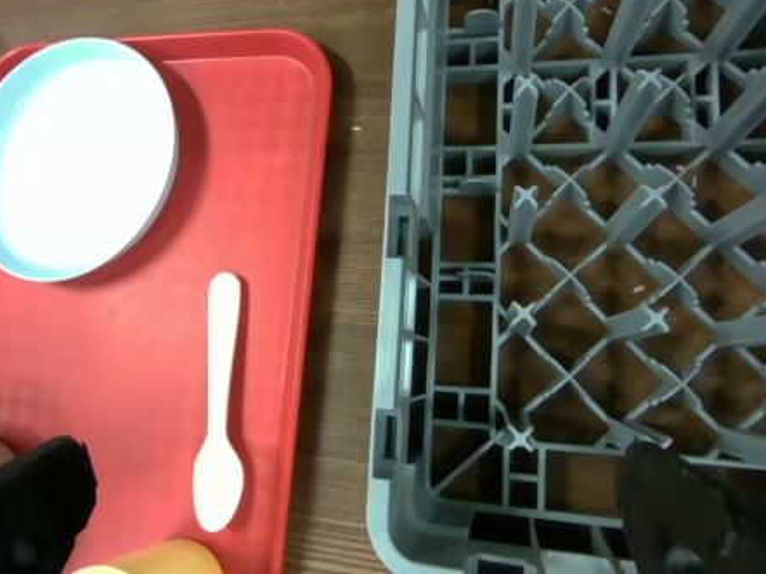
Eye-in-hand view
Work out how far the plate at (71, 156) is from the camera's viewpoint.
A. 8.7 inches
B. 32.2 inches
C. 16.7 inches
C
What is the lateral distance, with direction, from the gripper tips to the plate?
A. 8.4 inches left
B. 8.4 inches right
A
